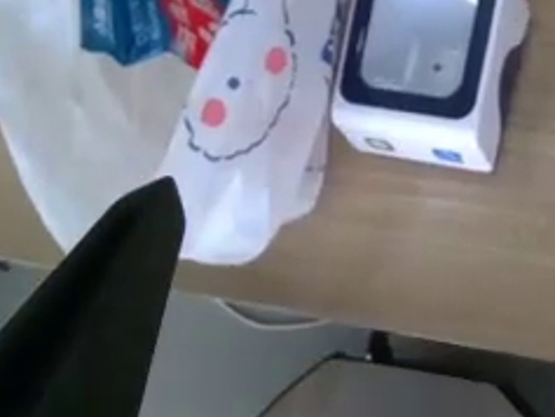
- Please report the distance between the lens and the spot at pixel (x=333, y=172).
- About 507 mm from the camera.
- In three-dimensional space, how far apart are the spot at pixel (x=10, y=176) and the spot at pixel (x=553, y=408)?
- ~811 mm
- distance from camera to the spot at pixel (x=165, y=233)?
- Depth: 127 mm.
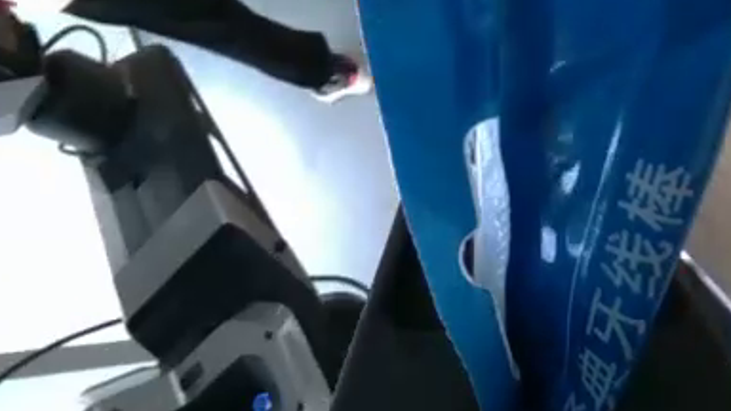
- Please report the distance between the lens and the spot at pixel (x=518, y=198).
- About 65 mm from the camera.
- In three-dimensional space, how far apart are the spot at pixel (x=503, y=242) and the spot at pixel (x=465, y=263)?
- ~5 mm
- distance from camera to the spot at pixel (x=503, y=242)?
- Depth: 67 mm.
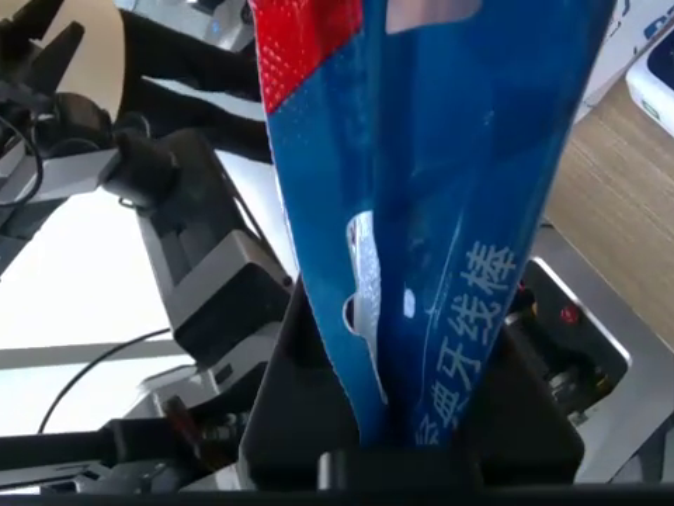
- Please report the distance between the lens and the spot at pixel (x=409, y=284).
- About 66 mm from the camera.
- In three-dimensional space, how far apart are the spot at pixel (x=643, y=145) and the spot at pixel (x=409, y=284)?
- ~384 mm
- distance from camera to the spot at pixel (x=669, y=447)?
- Depth: 897 mm.
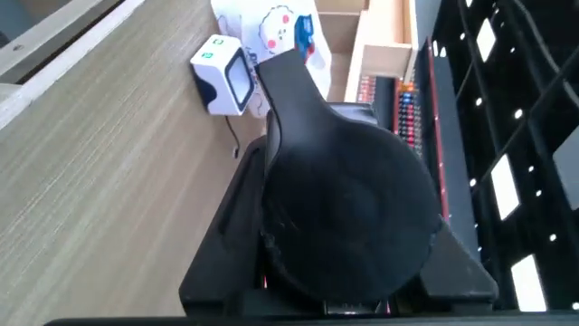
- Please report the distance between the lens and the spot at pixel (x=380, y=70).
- About 1081 mm from the camera.
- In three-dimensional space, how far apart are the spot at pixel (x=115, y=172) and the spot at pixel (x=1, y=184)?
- ~119 mm
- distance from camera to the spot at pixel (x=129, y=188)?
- Depth: 382 mm.
